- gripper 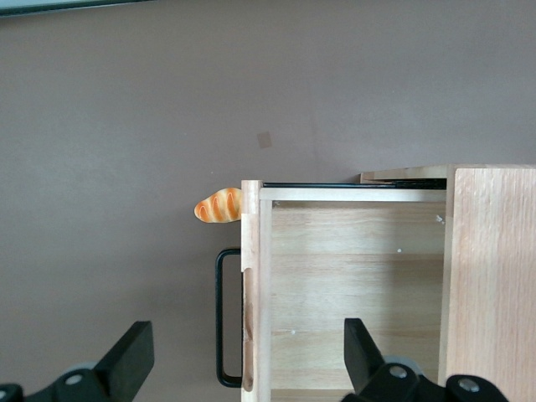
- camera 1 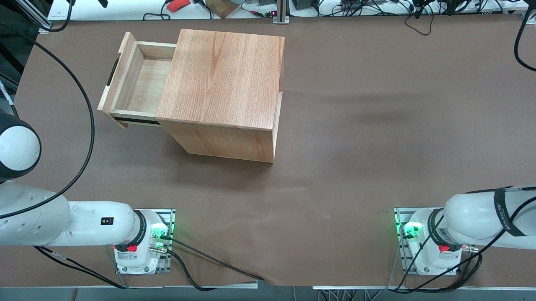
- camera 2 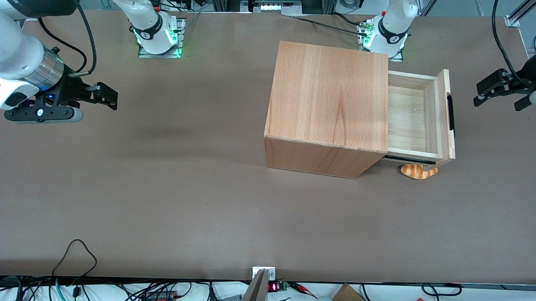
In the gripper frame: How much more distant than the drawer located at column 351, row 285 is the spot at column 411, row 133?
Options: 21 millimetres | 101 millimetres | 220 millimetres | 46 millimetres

220 millimetres

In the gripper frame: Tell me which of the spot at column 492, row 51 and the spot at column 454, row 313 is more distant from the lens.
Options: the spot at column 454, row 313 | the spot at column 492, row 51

the spot at column 492, row 51

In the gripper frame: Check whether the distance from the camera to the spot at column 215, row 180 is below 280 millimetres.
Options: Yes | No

No

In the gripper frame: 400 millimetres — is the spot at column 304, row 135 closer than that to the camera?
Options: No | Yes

No

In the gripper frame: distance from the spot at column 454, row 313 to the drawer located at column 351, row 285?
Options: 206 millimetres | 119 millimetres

119 millimetres

